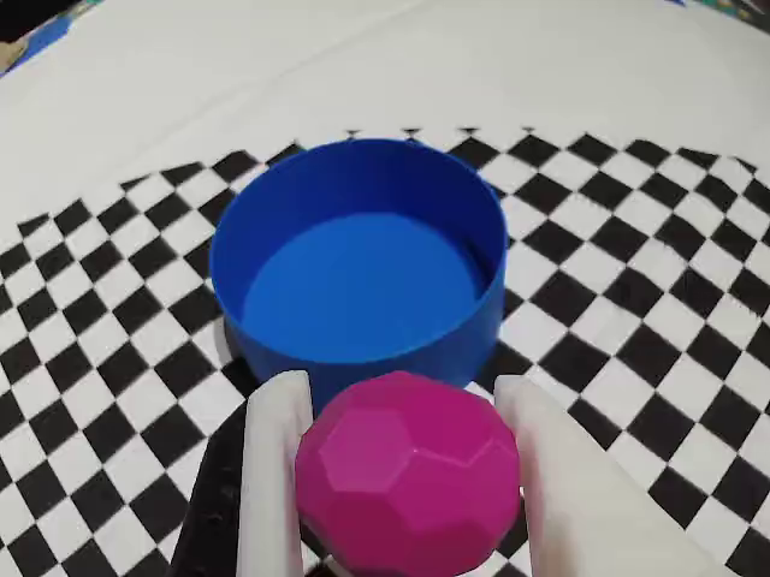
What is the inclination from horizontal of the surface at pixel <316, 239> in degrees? 2
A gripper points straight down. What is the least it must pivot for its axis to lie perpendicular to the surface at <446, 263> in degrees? 0
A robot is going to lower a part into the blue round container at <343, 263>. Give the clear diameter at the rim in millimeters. 98
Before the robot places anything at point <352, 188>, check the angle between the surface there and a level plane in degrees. 89
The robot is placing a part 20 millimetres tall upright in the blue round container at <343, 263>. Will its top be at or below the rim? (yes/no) Yes.
